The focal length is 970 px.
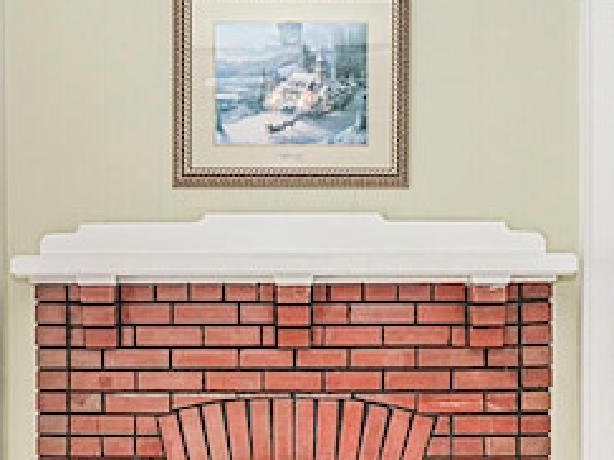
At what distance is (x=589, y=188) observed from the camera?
2945mm

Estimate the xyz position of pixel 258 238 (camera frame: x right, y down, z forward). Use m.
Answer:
(-0.14, 0.03, 2.81)

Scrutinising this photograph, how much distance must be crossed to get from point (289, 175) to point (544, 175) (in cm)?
77

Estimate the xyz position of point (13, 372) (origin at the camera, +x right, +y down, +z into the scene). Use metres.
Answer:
(-0.89, 0.44, 2.90)

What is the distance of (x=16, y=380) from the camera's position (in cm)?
290

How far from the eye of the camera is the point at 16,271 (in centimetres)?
270

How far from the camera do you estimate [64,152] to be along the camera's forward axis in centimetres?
291

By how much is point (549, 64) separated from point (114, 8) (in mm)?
1314

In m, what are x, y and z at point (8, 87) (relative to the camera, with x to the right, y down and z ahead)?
(-0.90, -0.43, 2.91)

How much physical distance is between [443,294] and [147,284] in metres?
0.85

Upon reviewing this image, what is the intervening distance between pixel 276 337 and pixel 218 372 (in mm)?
199

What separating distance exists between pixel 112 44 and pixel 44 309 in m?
0.82

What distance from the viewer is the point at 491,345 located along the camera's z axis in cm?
280

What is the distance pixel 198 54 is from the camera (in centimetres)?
292

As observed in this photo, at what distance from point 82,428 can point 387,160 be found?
1199 millimetres

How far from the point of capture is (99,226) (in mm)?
2816

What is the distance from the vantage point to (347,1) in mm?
2942

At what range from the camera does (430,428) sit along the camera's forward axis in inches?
111
